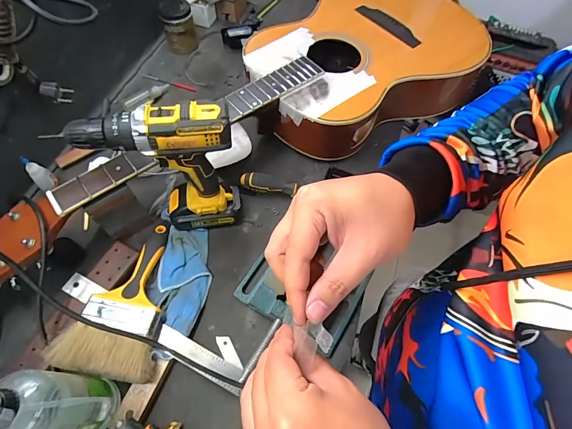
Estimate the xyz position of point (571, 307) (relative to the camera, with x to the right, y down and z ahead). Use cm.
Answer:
(15.2, 5.0, 17.8)

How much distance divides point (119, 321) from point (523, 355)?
441 mm

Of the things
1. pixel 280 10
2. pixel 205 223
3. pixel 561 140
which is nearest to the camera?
pixel 561 140

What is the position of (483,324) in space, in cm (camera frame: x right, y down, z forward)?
(14.0, 7.8, 23.8)

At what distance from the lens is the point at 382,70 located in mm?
594

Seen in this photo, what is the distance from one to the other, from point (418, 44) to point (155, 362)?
0.69 m

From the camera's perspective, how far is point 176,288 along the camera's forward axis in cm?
50.3

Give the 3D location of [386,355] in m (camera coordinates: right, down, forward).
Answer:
(0.102, 0.143, 0.340)

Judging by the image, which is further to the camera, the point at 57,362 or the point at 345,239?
the point at 57,362

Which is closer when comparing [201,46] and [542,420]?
[542,420]

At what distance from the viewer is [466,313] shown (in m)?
0.24

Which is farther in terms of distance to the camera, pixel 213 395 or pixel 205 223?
pixel 205 223

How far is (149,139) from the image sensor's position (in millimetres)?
403

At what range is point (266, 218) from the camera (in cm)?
57.9

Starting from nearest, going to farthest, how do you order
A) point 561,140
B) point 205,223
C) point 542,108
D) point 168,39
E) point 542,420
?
point 542,420 → point 561,140 → point 542,108 → point 205,223 → point 168,39

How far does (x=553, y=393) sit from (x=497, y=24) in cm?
117.6

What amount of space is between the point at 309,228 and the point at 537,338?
14.3 centimetres

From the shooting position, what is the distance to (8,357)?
45.9 cm

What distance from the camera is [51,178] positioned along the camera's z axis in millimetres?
564

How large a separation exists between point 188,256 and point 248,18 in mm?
636

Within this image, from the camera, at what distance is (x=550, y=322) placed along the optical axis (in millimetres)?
183

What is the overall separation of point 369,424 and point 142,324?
1.140 ft

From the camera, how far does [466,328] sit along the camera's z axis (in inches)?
9.36
